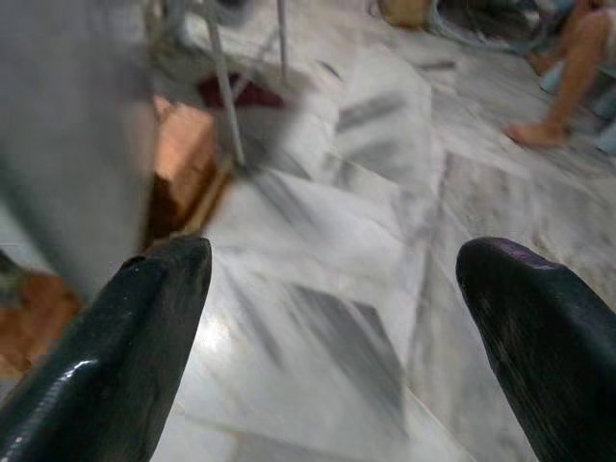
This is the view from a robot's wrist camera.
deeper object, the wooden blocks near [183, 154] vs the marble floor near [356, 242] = the marble floor
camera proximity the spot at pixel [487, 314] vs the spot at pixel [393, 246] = the spot at pixel [487, 314]
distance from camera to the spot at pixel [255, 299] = 87cm
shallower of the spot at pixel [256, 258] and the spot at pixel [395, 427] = the spot at pixel [395, 427]
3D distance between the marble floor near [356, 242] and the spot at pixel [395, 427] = 43cm
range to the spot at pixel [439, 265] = 102cm
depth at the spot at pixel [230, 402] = 74cm
